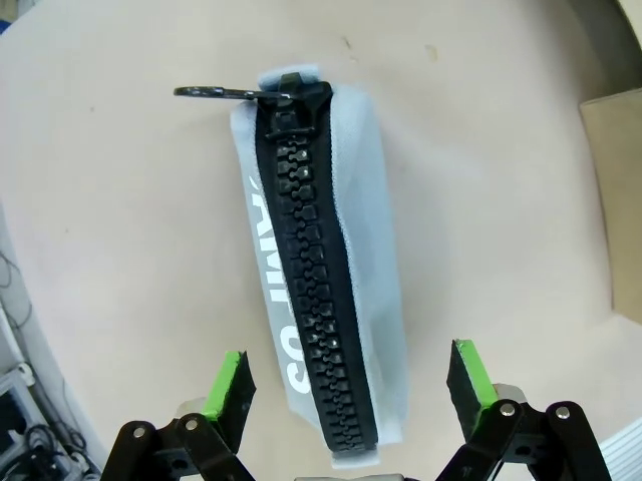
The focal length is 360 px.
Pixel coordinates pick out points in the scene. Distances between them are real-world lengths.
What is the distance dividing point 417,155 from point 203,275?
0.546 ft

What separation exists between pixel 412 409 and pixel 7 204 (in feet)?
1.270

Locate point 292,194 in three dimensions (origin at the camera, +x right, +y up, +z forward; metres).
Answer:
(-0.011, 0.020, 0.142)

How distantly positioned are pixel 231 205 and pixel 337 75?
112 mm

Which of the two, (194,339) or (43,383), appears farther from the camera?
(43,383)

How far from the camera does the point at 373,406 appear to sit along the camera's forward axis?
0.180 metres

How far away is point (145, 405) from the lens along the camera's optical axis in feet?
0.861

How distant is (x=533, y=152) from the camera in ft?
0.748

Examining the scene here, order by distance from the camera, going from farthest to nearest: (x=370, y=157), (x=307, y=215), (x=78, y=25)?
(x=78, y=25)
(x=370, y=157)
(x=307, y=215)

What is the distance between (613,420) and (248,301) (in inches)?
15.68

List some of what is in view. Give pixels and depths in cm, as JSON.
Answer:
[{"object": "pouch", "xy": [336, 272], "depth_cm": 15.0}]

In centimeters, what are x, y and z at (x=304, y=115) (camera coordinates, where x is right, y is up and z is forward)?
(-0.7, 5.5, 14.7)

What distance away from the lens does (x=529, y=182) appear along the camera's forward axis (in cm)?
23.2

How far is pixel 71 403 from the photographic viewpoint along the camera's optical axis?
1204 mm

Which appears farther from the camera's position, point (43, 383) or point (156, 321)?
point (43, 383)

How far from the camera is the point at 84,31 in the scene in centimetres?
21.1

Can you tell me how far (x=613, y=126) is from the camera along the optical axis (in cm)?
18.8

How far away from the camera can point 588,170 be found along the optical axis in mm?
229
